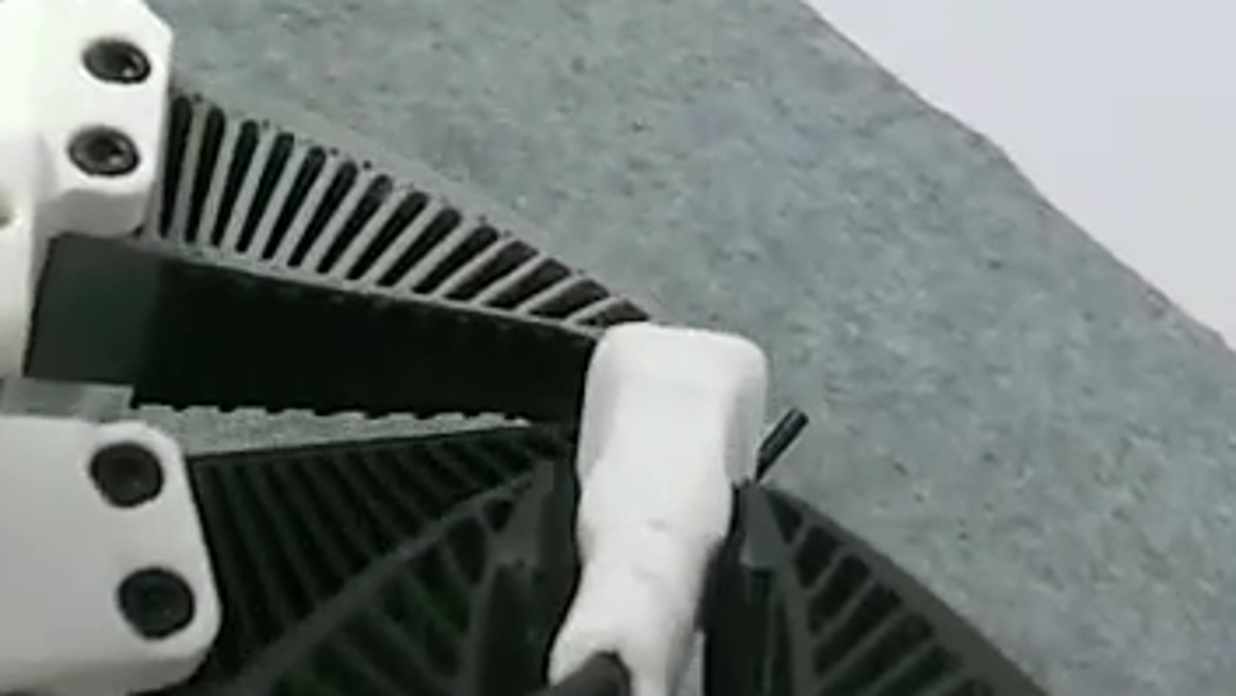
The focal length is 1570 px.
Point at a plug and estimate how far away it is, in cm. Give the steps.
Position in the image: (653, 508)
Edge pixels: (579, 517), (724, 539)
Apparent size = √((724 − 579)² + (539 − 517)²) = 147 px
Real size ≈ 1.1 cm
Depth = focal length × real size ÷ apparent size = 1570 × 1.1 ÷ 147 = 11.7 cm
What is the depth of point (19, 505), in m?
0.110
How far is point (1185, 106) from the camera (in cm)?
53.3
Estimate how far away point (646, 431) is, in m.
0.127
